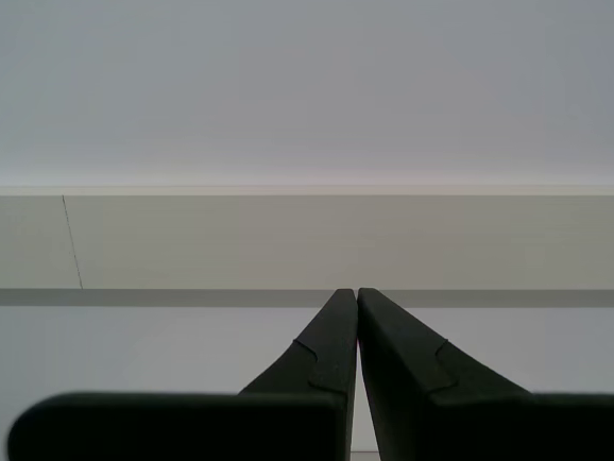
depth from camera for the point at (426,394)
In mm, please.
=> 57mm
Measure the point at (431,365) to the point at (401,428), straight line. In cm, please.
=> 1.3cm
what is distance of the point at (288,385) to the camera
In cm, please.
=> 5.7cm
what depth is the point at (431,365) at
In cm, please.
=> 6.3cm
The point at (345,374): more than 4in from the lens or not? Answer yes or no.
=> no
